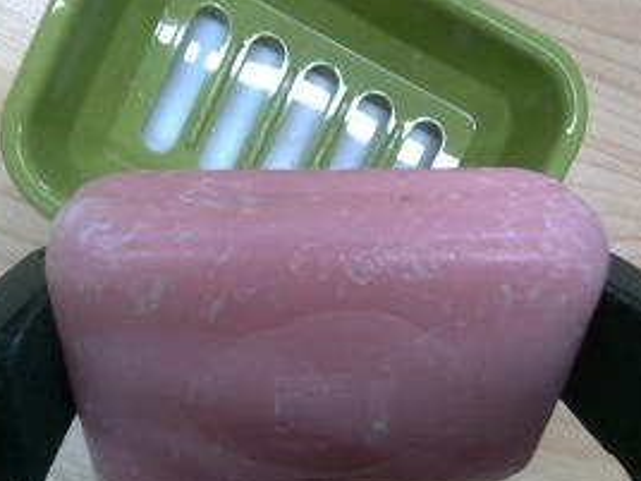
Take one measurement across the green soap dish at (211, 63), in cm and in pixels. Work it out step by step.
Actual size ≈ 12.8 cm
Edge pixels: (10, 91), (561, 49)
Apparent size = √((561 - 10)² + (91 - 49)²) = 553 px
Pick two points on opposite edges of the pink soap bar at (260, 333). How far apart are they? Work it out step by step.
Actual size ≈ 7.0 cm
Edge pixels: (63, 336), (585, 330)
Apparent size = √((585 - 63)² + (336 - 330)²) = 522 px
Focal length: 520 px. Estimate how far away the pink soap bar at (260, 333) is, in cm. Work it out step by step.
Depth = focal length · actual size / apparent size = 520 · 7.0 / 522 = 7.0 cm
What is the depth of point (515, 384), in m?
0.072
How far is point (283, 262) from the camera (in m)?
0.061
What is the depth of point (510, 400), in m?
0.073
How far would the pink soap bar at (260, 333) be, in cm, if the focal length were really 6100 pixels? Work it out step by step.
Depth = focal length · actual size / apparent size = 6100 · 7.0 / 522 = 81.8 cm
